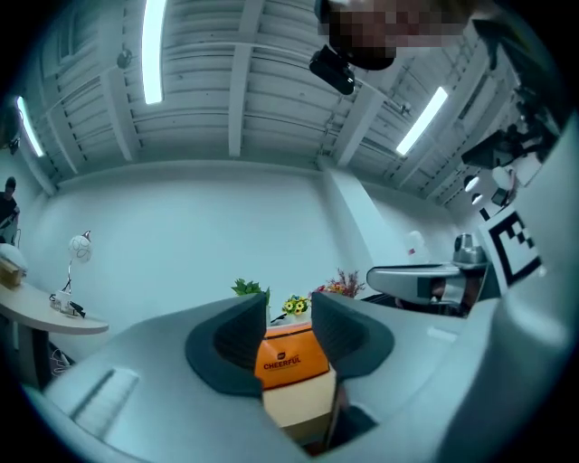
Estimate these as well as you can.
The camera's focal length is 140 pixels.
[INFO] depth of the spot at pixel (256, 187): 1.6 meters
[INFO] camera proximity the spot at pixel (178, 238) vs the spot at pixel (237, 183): the spot at pixel (178, 238)
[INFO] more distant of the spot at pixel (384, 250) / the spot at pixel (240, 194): the spot at pixel (240, 194)
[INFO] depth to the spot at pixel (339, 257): 1.5 meters
